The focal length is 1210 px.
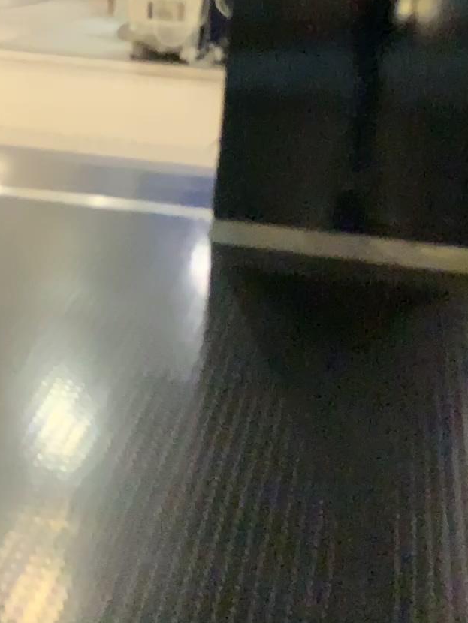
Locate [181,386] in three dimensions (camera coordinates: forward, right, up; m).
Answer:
(3.34, -0.14, -0.20)

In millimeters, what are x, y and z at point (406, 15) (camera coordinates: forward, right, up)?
(4218, 608, 1034)

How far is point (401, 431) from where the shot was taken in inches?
127

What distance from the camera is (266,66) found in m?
4.27

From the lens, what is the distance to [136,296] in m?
3.91

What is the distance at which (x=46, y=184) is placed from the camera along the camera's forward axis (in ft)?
16.1

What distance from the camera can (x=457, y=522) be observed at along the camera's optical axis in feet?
9.38

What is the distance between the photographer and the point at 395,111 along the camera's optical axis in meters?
4.36

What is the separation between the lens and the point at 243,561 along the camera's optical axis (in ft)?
8.59

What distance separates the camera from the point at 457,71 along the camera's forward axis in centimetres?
425

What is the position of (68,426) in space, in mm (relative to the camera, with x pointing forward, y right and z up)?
(3069, -414, -287)

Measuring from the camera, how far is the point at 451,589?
8.55 ft
